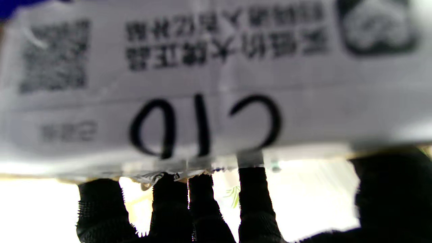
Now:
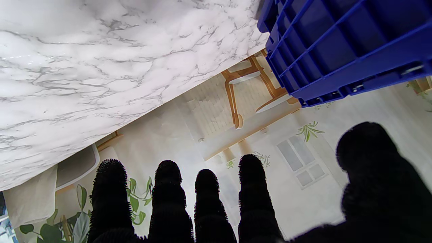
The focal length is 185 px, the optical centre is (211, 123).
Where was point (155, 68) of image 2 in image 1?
out of view
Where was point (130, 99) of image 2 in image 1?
out of view
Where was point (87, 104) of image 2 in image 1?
out of view
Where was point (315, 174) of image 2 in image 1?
out of view
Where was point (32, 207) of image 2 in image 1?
out of view
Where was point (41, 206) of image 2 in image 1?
out of view
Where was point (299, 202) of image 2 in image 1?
out of view
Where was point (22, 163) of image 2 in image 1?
out of view
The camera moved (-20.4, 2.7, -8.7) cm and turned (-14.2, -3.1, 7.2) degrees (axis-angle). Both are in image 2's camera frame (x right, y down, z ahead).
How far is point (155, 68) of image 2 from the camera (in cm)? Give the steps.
In image 1: out of view, so can't triangulate
Depth ≈ 26.4 cm
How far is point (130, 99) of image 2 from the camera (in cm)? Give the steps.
In image 1: out of view, so can't triangulate
Depth ≈ 33.2 cm
